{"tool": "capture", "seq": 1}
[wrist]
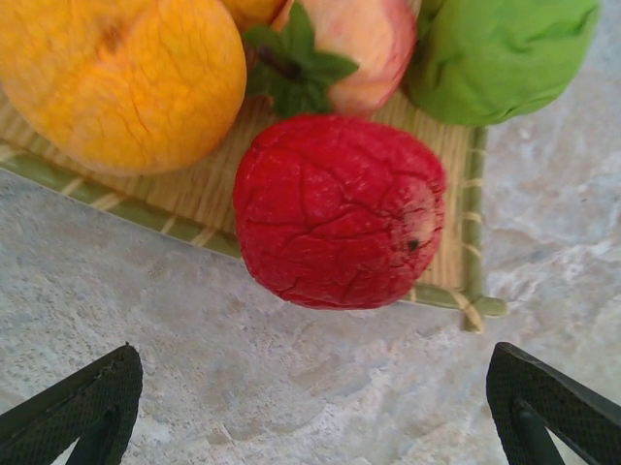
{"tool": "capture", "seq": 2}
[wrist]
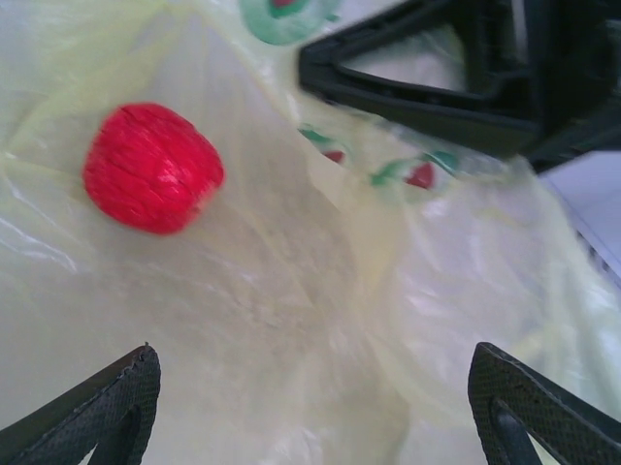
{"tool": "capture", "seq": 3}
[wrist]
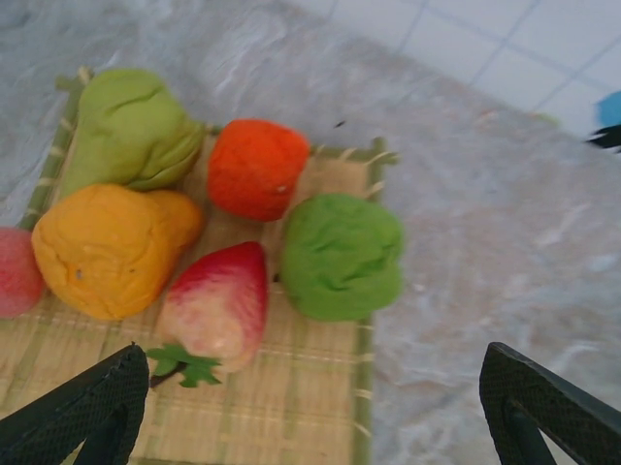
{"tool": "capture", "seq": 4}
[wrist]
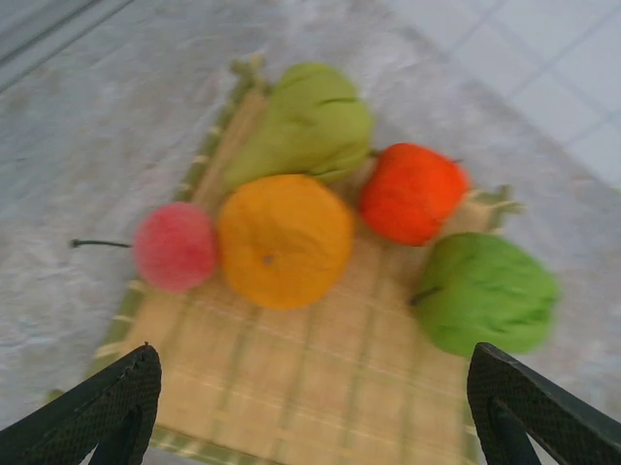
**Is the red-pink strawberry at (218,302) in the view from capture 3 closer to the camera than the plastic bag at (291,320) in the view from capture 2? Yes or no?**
yes

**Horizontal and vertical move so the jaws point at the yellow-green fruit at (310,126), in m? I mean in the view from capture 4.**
left: 0.001 metres / up: 0.034 metres

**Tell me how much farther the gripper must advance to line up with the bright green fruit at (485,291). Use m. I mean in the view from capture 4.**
approx. 0.083 metres

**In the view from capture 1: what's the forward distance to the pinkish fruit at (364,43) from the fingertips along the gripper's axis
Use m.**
approx. 0.062 metres

